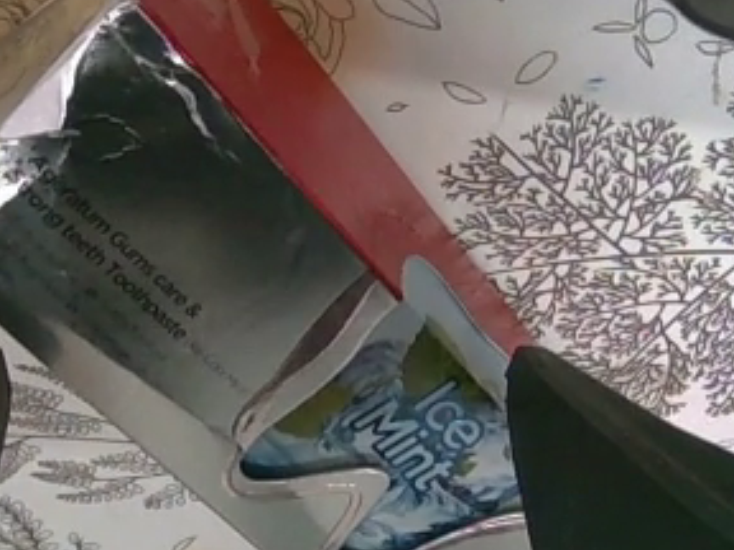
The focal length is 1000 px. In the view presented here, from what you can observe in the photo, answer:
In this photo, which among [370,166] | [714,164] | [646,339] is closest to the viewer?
[370,166]

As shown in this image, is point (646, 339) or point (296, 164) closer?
point (296, 164)

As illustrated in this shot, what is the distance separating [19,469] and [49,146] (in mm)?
112

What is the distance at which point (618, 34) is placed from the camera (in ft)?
0.536

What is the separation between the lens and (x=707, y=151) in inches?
7.00

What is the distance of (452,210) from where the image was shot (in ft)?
0.585

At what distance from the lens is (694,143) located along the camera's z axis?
0.580 feet

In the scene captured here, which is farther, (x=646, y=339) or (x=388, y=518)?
(x=646, y=339)

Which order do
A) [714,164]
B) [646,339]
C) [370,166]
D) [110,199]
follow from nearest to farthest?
[110,199] < [370,166] < [714,164] < [646,339]

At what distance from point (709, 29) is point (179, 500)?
0.526 ft

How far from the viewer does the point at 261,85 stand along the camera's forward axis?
0.412 ft

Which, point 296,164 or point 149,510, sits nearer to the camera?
point 296,164

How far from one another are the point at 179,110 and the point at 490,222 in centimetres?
8.3

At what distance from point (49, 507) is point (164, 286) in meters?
0.107

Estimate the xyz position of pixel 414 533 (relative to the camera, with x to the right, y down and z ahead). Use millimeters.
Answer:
(7, 41, 164)

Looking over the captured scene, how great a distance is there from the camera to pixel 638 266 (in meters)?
0.190

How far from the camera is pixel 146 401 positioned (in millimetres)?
132

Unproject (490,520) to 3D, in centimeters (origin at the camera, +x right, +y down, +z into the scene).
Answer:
(1.9, 3.9, 16.4)

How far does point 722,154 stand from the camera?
0.178 metres

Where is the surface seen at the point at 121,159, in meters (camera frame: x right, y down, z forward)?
(-0.028, -0.013, 0.112)

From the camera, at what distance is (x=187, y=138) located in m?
0.112

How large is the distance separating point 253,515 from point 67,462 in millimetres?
68

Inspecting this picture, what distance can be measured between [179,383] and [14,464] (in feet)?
0.283
